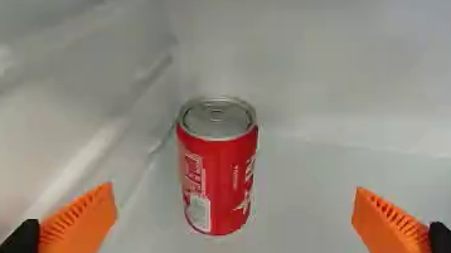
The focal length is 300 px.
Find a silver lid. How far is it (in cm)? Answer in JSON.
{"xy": [221, 118], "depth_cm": 20.6}
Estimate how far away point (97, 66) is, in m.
0.204
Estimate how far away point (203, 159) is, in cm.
20.0
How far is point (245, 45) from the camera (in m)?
0.325
